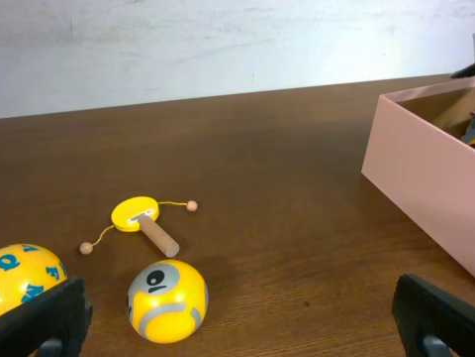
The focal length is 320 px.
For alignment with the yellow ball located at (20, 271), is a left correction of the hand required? yes
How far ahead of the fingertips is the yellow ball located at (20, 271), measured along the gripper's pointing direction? approximately 10.1 centimetres
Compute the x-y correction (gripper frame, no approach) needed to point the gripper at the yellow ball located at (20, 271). left: 15.7 centimetres / down: 8.4 centimetres
